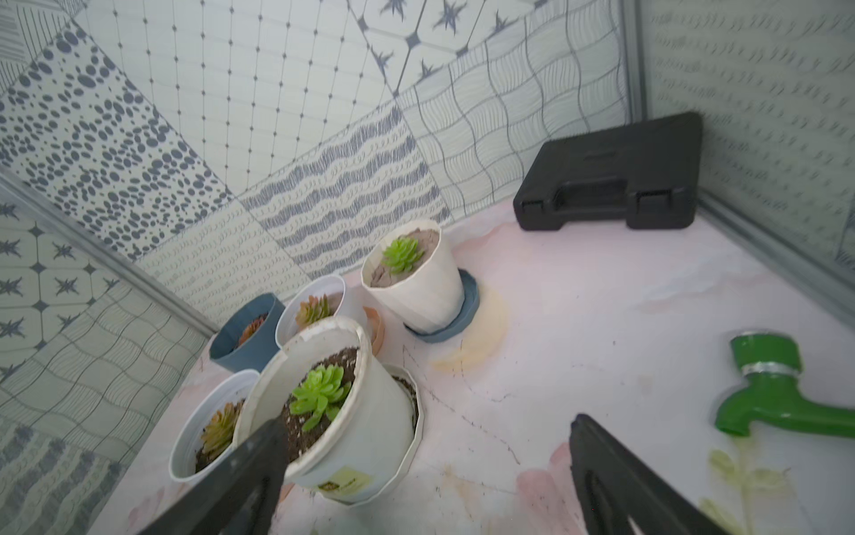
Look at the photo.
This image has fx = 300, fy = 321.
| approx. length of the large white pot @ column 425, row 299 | 17 centimeters |
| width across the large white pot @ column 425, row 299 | 12 centimeters |
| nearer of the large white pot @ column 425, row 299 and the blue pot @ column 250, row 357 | The large white pot |
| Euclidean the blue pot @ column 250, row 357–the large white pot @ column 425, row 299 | 31 centimeters |
